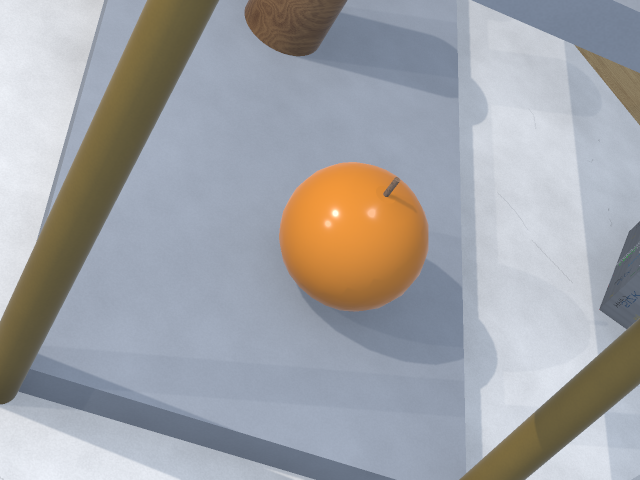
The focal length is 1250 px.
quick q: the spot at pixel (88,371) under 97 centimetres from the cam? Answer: Yes.
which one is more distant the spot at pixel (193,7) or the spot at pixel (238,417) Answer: The spot at pixel (238,417).
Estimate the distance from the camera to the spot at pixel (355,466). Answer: 49.4 centimetres.
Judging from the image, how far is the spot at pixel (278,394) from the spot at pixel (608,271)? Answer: 24.1 centimetres.
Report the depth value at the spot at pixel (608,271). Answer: 66.5 centimetres.
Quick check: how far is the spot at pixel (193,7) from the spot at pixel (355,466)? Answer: 23.5 centimetres.
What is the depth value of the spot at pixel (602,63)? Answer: 260.4 centimetres.
